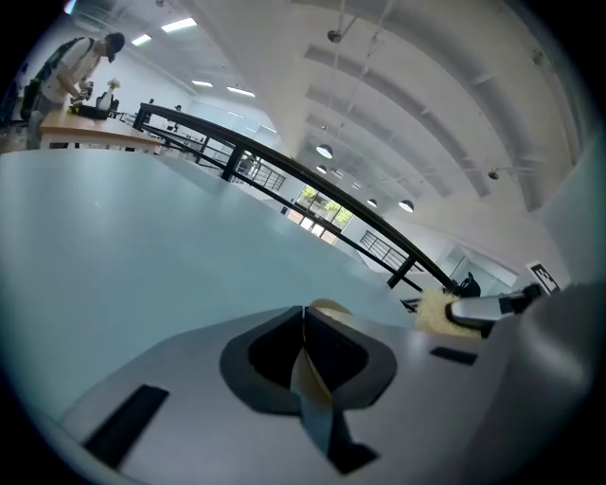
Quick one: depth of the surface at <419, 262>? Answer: I'd say 84.8cm.
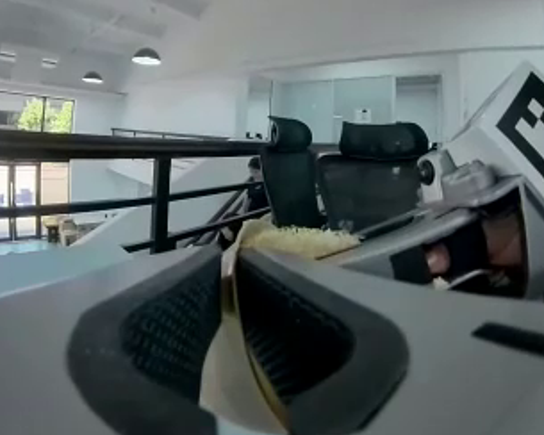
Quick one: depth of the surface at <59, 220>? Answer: I'd say 578.9cm.
